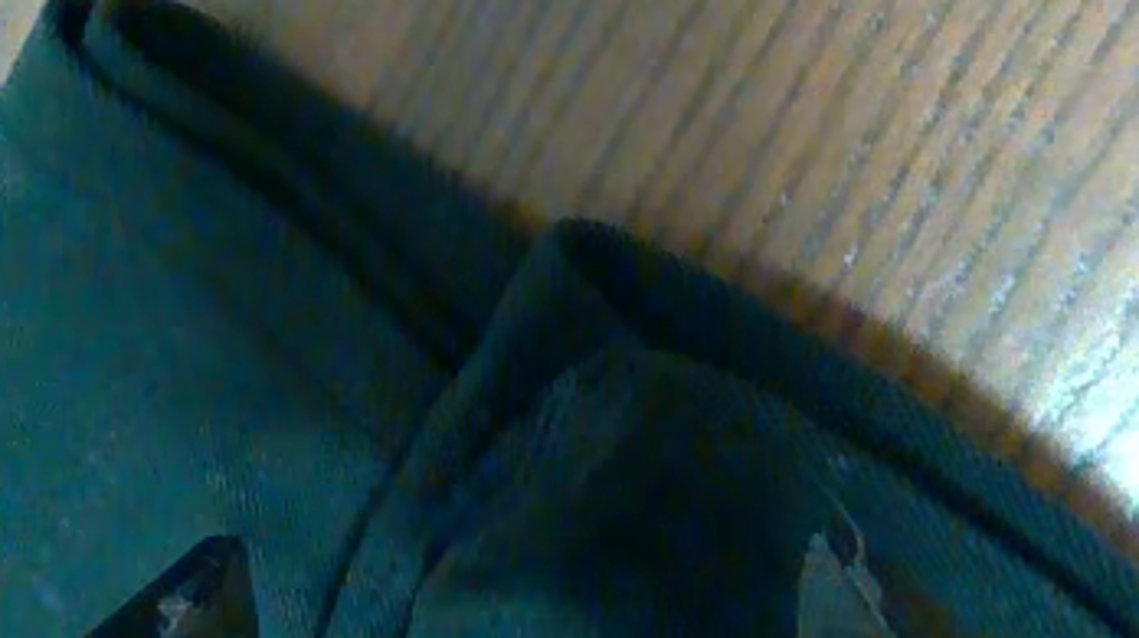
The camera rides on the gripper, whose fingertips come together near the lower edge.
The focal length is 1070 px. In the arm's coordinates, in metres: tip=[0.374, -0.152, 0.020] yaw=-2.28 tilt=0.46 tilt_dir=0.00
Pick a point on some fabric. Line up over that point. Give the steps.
Fabric: pixel (237, 338)
Spot straight below the gripper: (595, 517)
Gap right in the image ≈ -0.047 m
Gap up in the image ≈ 0.018 m
Image right, in the arm's axes = (cos(yaw), sin(yaw)) = (cos(-2.28), sin(-2.28)) = (-0.651, -0.759)
Image up, in the arm's axes = (-sin(yaw), cos(yaw)) = (0.759, -0.651)
Move = gap right · image right + gap up · image up = -0.047 · (-0.651, -0.759) + 0.018 · (0.759, -0.651) = (0.044, 0.024) m
New position = tip + move = (0.374, -0.152) + (0.044, 0.024) = (0.418, -0.128) m
Distance to move = √(0.044² + 0.024²) = 0.050 m
Lined up before moving (within 0.02 m)? 0.050 ≥ 0.02, so no
